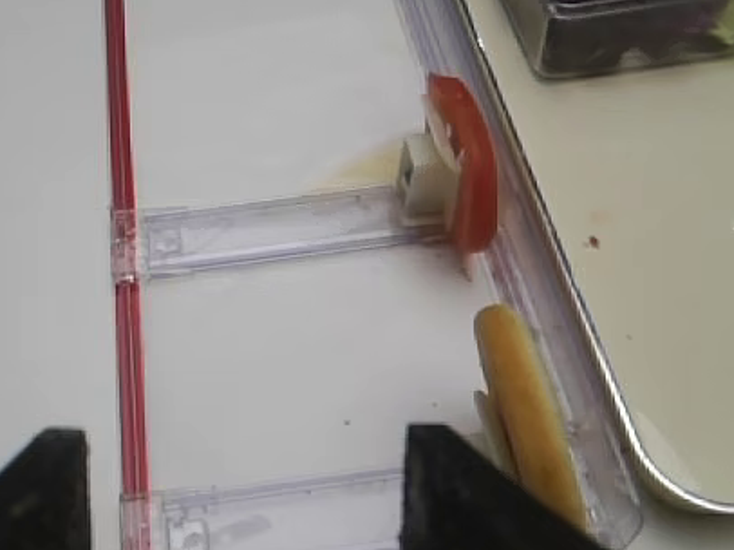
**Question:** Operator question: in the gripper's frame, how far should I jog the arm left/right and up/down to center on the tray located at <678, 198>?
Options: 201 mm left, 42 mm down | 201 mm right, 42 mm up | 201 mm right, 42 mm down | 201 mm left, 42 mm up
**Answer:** 201 mm right, 42 mm down

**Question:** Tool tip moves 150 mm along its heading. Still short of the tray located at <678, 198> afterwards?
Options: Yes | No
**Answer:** Yes

